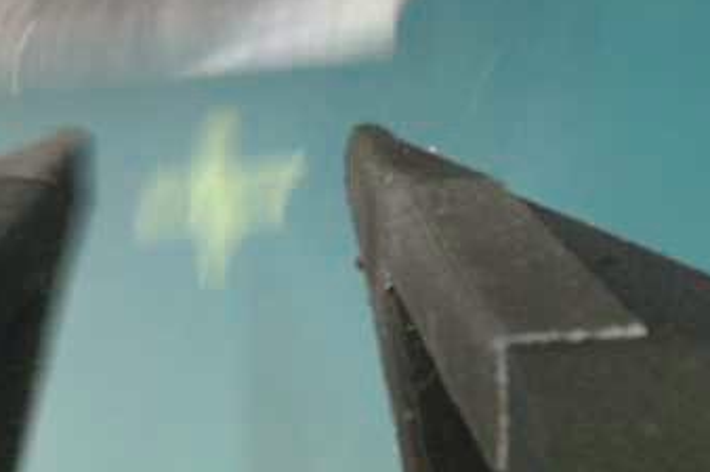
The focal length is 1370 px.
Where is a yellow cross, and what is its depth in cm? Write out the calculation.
Location: (221, 198)
Endpoints: (181, 166), (265, 230)
Apparent size = sqrt((265 - 181)**2 + (230 - 166)**2) = 106 px
True size ~ 1.9 cm
Distance = focal length * true size / apparent size = 1370 * 1.9 / 106 = 24.6 cm
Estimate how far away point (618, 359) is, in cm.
8.7
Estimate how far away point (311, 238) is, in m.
0.24
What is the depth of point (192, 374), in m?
0.25
